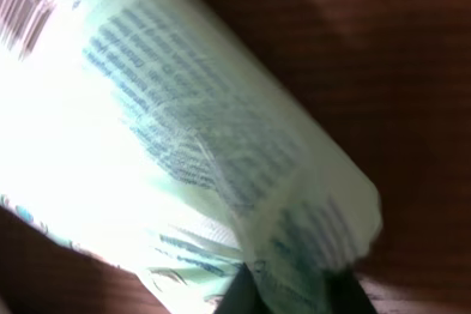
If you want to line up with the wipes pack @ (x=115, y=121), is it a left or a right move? left
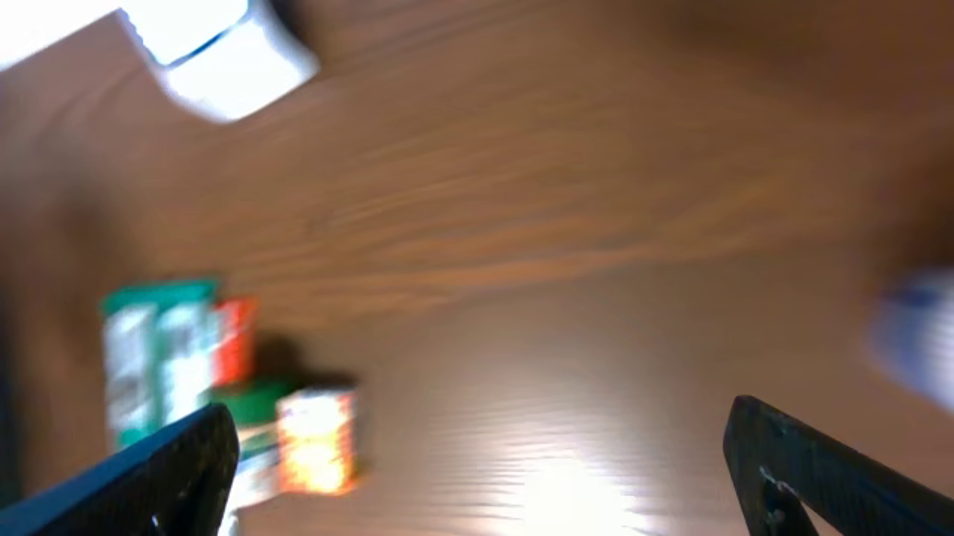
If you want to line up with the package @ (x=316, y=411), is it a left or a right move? left
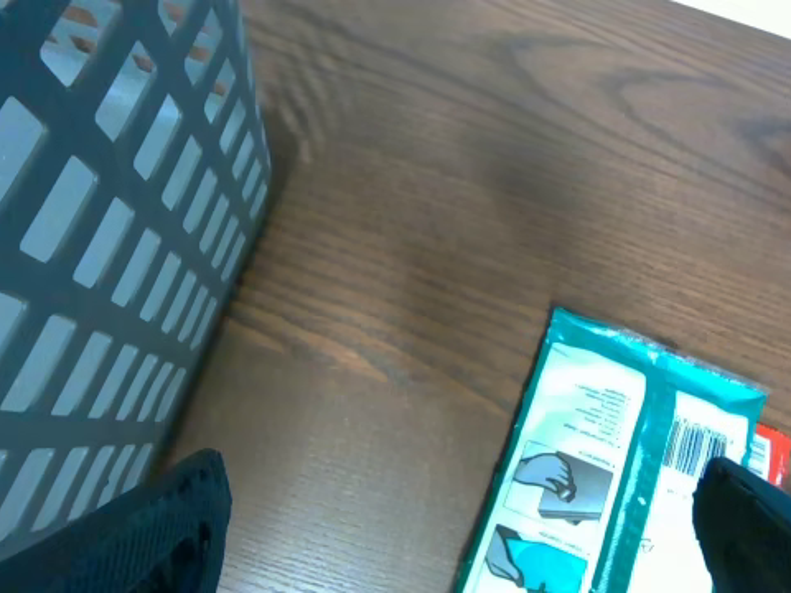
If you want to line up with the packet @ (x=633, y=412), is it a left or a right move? right
